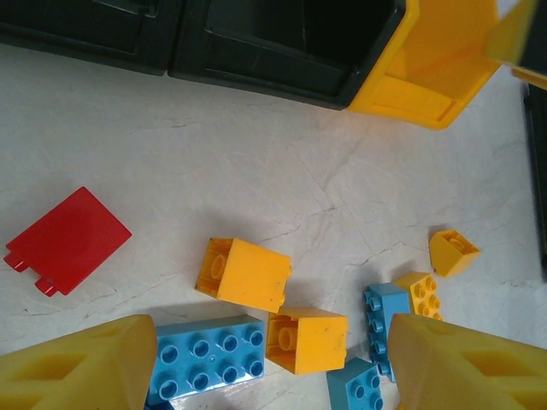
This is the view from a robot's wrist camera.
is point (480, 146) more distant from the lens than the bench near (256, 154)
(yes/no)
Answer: yes
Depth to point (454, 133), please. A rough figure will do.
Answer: About 0.36 m.
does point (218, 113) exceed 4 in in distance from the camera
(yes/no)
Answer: yes
